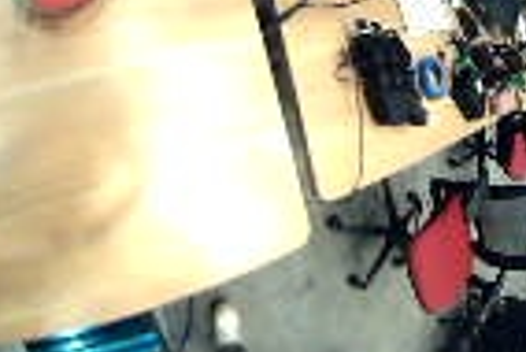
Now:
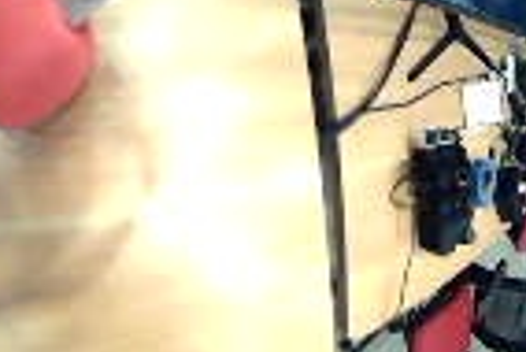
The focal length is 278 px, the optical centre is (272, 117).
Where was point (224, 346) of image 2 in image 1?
[202, 170]
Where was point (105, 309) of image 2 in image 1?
[111, 136]
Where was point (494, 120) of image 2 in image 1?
[440, 28]
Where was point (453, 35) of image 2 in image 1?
out of view
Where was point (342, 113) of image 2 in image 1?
[282, 10]
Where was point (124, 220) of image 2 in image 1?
[125, 69]
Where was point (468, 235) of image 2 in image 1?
[418, 113]
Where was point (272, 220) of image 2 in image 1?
[229, 70]
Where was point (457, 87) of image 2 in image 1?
out of view
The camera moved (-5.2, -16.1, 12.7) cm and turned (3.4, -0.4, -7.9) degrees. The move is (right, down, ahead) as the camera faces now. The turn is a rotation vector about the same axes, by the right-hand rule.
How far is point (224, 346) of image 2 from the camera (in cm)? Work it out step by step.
In image 1: (202, 170)
Lens distortion: too large to triangulate
Estimated depth ≈ 23.8 cm
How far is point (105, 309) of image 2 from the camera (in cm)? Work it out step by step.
In image 1: (111, 136)
Lens distortion: too large to triangulate
Estimated depth ≈ 19.8 cm
